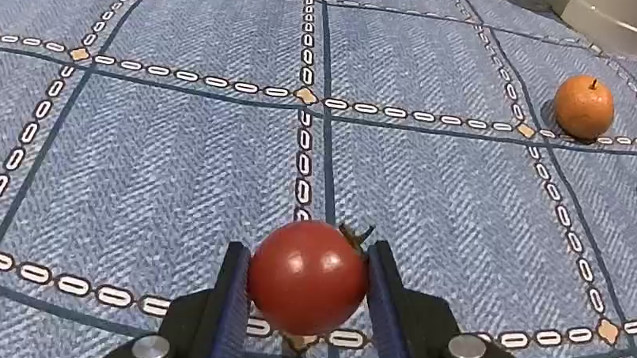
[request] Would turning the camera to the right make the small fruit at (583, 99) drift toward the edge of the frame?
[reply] No.
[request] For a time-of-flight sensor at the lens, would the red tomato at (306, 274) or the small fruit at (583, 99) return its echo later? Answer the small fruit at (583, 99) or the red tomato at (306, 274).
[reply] The small fruit.
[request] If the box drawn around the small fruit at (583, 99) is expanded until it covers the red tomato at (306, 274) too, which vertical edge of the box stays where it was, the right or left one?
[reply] Right.
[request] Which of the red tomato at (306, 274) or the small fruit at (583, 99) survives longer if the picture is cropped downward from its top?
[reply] The red tomato.
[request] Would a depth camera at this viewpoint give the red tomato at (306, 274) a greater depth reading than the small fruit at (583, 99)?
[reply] No.
